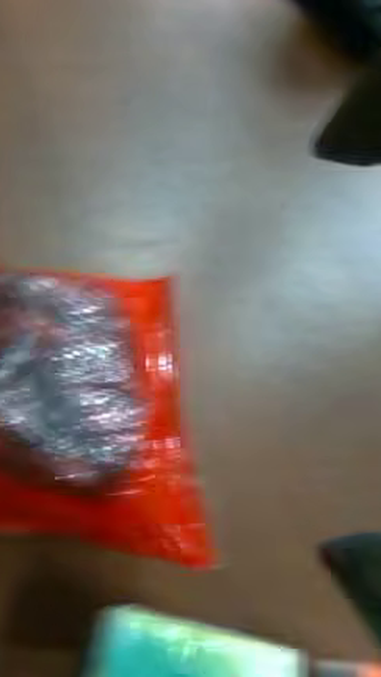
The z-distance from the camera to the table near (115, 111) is 291 mm.
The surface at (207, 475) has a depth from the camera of 193 mm.
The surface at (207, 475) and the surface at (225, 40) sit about 324 mm from each other.
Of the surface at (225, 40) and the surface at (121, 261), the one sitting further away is the surface at (225, 40).
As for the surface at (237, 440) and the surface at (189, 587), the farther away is the surface at (237, 440).
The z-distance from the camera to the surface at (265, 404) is 217 mm.
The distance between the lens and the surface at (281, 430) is 213 mm.
